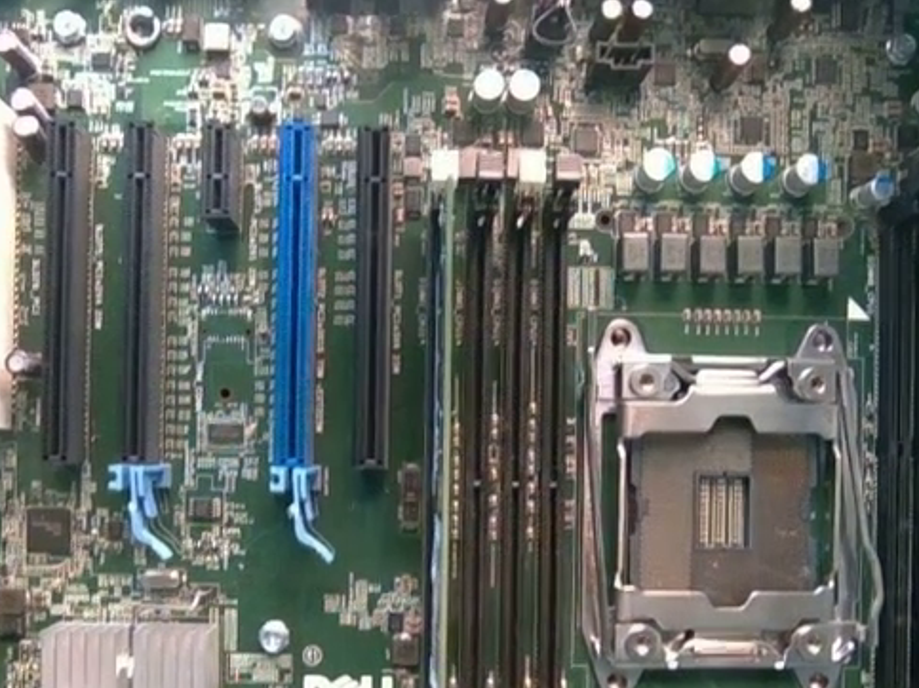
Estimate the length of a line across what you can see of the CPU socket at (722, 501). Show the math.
True size ≈ 8.4 cm
Edges: (722, 358), (722, 669)
Apparent size = 669 - 358 = 311 px
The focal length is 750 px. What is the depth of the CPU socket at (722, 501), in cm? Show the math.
Distance from the camera = focal length · true size / apparent size = 750 · 8.4 / 311 = 20.3 cm
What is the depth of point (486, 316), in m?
0.203
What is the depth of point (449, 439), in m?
0.202
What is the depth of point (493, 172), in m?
0.185
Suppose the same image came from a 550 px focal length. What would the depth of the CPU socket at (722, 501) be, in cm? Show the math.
Distance from the camera = focal length · true size / apparent size = 550 · 8.4 / 311 = 14.9 cm
